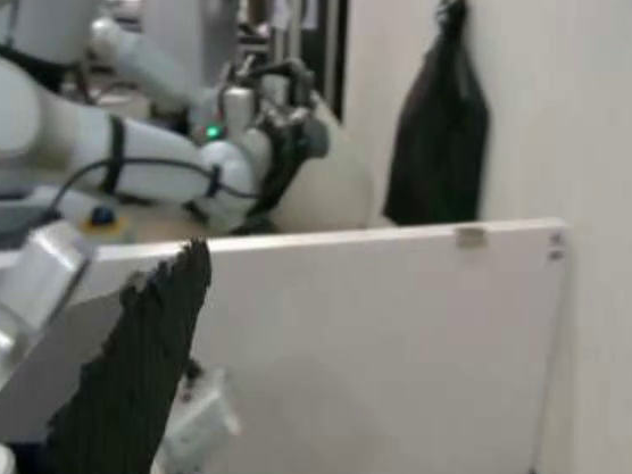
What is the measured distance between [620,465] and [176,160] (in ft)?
2.315

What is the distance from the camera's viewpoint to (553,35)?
2.725 ft

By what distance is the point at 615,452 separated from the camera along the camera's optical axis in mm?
720

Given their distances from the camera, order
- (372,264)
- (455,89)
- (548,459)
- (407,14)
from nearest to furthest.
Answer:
1. (372,264)
2. (548,459)
3. (455,89)
4. (407,14)

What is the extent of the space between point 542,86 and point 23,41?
805mm

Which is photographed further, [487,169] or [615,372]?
[487,169]

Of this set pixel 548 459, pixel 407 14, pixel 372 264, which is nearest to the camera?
pixel 372 264

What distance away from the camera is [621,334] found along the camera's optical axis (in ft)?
2.319

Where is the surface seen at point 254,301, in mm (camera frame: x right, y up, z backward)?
(-72, -60, -683)

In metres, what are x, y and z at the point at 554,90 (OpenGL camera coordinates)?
(0.373, 0.173, -0.829)

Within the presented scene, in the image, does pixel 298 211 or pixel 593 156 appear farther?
pixel 298 211

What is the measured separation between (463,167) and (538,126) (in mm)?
205

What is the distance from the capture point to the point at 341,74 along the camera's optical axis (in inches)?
88.97

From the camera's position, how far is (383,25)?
4.971ft

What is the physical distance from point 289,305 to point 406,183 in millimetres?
612

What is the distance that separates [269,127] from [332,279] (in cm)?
31.1

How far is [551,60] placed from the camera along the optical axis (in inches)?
32.76

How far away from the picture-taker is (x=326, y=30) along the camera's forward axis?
222.1 cm

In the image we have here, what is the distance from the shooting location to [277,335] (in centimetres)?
70.1

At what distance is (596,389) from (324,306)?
41.1 cm

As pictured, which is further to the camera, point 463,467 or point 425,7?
point 425,7

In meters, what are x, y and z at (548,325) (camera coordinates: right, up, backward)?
(0.364, -0.104, -0.821)

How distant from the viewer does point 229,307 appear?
67.6cm
